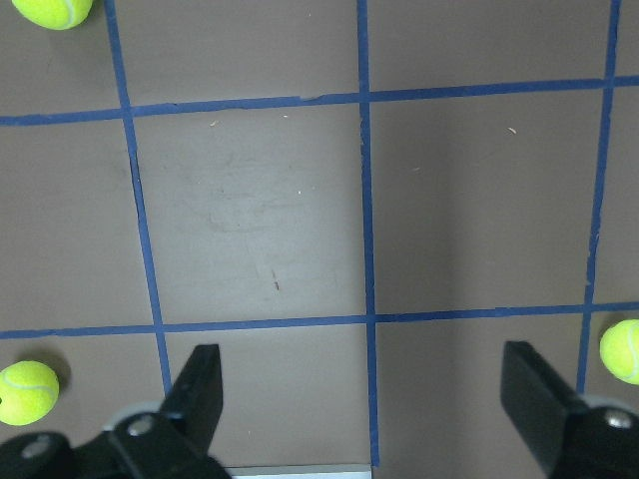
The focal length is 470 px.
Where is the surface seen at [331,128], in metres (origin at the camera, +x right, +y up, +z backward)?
(0.004, 0.111, -0.472)

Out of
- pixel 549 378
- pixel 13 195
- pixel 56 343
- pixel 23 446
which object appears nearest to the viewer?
pixel 23 446

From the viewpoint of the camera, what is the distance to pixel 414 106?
1.527ft

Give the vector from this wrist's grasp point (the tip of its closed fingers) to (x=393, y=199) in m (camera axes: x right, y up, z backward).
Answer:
(0.058, 0.079, -0.331)

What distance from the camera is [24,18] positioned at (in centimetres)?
44.8

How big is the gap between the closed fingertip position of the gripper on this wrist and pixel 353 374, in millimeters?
402

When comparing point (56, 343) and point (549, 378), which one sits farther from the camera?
point (56, 343)

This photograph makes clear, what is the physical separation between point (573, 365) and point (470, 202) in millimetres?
233

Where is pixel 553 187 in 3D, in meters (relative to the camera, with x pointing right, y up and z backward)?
(0.234, 0.053, -0.484)

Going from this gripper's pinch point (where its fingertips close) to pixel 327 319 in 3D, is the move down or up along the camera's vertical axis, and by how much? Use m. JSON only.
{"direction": "down", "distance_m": 0.054}

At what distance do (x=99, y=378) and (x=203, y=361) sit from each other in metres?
0.50

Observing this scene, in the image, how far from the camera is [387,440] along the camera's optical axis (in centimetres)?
56.5

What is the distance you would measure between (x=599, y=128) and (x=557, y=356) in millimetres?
255

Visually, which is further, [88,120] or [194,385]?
[88,120]

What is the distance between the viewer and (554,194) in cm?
48.6

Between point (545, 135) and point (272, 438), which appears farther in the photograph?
point (272, 438)

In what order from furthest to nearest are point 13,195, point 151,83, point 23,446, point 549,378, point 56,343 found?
point 56,343
point 13,195
point 151,83
point 549,378
point 23,446

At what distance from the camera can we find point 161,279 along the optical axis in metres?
0.52

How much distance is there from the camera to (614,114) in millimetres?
465

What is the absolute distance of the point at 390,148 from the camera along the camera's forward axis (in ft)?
1.56

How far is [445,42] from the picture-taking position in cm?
45.0

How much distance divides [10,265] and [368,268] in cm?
39.5

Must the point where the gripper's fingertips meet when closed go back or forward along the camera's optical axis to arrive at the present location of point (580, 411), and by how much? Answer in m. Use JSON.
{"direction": "back", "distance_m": 0.053}

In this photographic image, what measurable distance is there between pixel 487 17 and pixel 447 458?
0.50m

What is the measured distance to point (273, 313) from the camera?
524mm

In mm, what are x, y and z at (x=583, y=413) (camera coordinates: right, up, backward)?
(58, -40, -106)

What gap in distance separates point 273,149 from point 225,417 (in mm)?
324
